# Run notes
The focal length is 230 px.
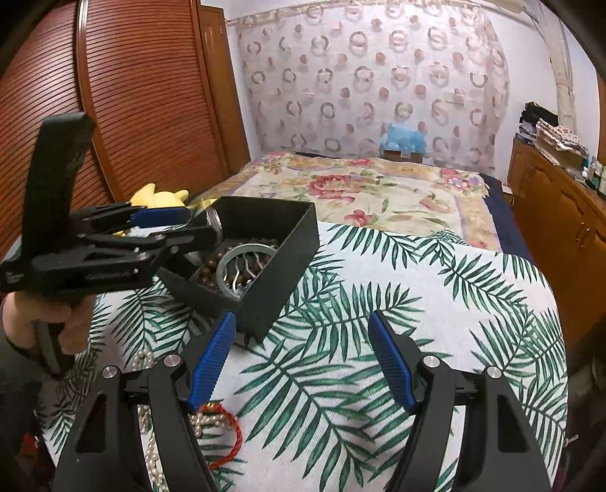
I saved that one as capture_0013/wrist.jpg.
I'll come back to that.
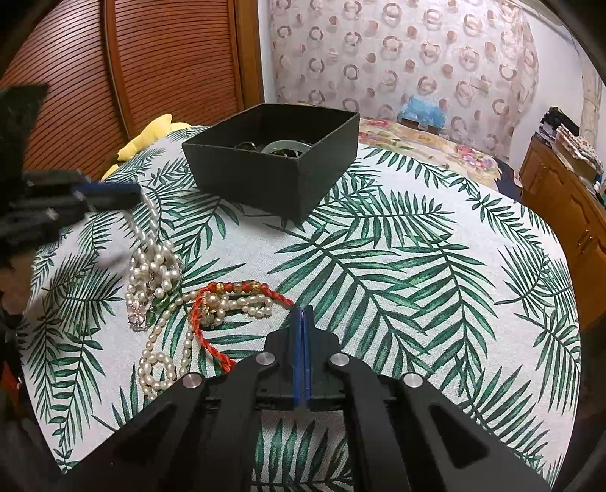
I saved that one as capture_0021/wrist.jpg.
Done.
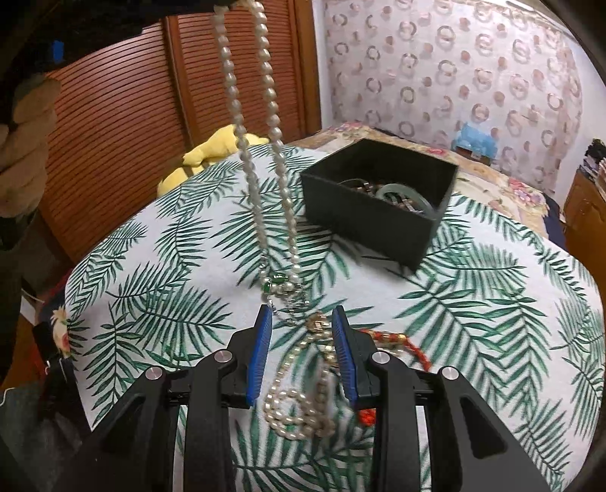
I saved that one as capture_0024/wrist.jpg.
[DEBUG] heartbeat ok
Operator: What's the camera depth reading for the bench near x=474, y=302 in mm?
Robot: Approximately 154 millimeters.
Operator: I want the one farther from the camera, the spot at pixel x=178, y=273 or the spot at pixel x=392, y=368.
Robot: The spot at pixel x=178, y=273.
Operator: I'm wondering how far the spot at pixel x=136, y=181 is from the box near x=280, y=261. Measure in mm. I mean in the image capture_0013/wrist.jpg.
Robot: Approximately 994 millimeters.
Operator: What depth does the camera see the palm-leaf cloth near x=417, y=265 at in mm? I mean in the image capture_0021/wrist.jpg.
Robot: Approximately 151 millimeters.
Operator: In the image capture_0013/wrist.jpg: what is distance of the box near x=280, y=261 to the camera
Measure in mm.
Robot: Approximately 186 millimeters.
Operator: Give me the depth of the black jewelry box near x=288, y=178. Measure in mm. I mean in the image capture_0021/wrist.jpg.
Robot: Approximately 152 millimeters.
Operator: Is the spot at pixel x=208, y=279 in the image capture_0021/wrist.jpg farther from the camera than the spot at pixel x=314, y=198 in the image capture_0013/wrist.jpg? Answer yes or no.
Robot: No.
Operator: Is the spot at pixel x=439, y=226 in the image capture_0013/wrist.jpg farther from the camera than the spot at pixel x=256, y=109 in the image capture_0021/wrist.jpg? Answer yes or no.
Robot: Yes.
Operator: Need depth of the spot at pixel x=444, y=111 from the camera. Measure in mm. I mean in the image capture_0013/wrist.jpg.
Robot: Approximately 1316 millimeters.
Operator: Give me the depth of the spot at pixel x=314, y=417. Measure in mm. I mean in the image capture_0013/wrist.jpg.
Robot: Approximately 131 millimeters.
